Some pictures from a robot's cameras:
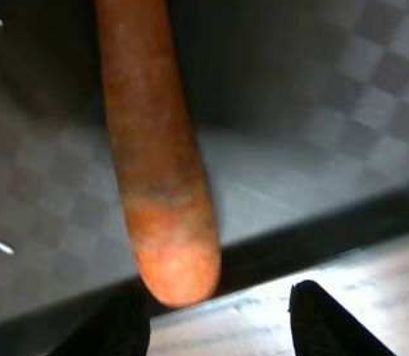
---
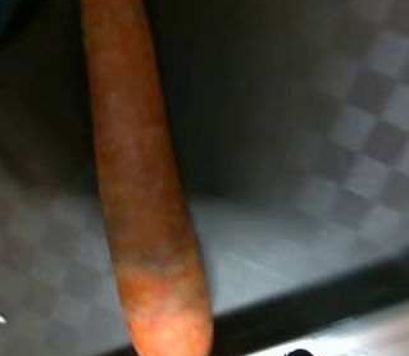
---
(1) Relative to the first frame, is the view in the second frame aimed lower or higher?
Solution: higher
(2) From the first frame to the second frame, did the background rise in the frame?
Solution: no
